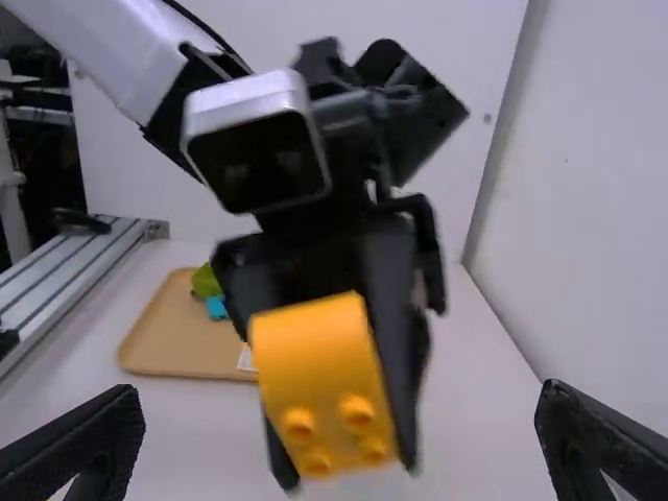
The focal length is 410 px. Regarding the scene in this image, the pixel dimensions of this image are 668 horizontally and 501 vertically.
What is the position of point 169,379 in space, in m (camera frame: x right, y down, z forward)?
(-0.202, 0.151, 0.496)

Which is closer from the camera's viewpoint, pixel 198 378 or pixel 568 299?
pixel 198 378

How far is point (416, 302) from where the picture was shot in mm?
163

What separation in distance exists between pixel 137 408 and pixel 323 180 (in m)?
0.095

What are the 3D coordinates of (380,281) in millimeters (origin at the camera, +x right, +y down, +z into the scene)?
(16, 9, 149)

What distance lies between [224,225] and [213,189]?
708 mm

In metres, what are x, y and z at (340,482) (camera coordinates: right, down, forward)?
(0.005, 0.225, 0.402)

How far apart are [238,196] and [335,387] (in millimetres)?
81

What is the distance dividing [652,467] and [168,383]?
1.679ft

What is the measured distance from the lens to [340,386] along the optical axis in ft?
0.354

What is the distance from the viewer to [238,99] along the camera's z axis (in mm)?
134

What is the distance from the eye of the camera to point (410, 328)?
0.148 m

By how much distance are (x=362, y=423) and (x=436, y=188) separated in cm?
75.2

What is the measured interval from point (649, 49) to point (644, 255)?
0.754ft

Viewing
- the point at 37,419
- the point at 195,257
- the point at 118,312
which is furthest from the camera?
the point at 195,257

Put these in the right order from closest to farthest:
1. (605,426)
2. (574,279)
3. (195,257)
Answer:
(605,426), (574,279), (195,257)

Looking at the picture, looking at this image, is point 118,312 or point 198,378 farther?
point 118,312

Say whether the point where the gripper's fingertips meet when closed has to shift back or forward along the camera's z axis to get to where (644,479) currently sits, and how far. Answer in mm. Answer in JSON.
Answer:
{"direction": "back", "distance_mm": 32}

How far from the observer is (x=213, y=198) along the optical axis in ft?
2.651

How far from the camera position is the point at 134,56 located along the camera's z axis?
0.211 m

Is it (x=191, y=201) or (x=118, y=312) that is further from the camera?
(x=191, y=201)

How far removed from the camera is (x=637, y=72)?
1.532 ft

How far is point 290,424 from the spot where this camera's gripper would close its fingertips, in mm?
20

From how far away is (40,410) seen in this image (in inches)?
17.08

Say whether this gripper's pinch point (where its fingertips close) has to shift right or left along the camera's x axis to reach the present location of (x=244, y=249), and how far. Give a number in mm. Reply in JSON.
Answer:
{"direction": "left", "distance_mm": 40}

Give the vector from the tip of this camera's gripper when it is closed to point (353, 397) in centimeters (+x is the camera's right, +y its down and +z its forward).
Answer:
(0.4, 0.3, 1.4)

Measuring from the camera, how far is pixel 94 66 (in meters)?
0.216
